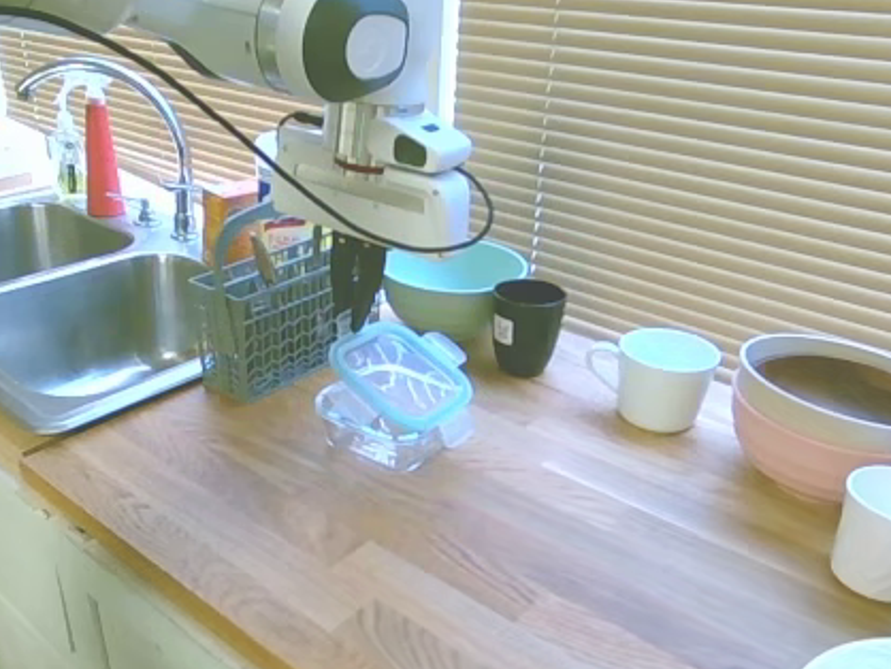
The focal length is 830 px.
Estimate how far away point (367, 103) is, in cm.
67.5
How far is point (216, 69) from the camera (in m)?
0.65
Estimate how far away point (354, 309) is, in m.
0.80
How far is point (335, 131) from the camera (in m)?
0.70
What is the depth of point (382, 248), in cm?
76.0
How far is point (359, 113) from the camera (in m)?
0.68
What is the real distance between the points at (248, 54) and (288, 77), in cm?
3.8
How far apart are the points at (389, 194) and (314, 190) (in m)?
0.08
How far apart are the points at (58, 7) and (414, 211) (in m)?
0.36
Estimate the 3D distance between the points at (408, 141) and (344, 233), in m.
0.13
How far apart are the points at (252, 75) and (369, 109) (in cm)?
10.2
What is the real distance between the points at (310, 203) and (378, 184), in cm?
7.9
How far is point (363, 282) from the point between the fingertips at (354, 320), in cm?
5.1
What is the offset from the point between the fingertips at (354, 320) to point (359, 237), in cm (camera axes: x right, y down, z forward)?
0.4, -7.1, -5.5
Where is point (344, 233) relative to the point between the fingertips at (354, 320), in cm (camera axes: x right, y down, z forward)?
-1.0, -7.7, -4.7
